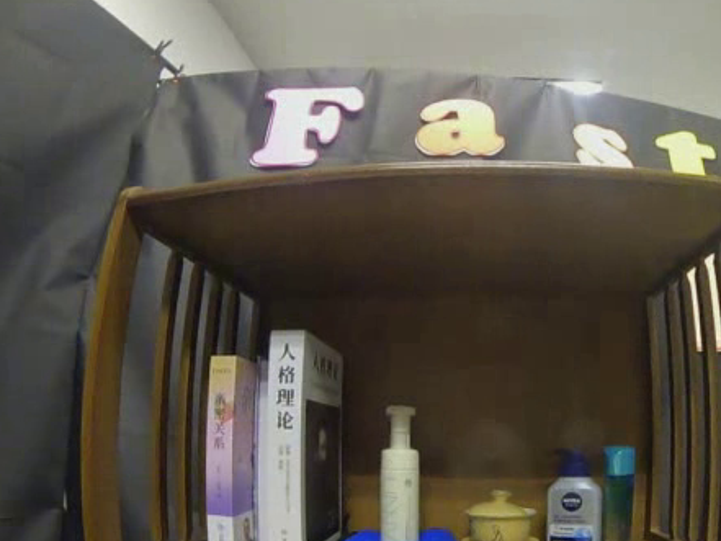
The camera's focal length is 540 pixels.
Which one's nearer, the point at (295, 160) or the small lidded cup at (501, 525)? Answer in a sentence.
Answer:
The nearer one is the small lidded cup at (501, 525).
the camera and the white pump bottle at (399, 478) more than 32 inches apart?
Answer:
No
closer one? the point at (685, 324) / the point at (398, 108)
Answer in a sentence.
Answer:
The point at (685, 324) is closest.
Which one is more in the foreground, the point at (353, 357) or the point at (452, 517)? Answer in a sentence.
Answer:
The point at (452, 517) is closer to the camera.
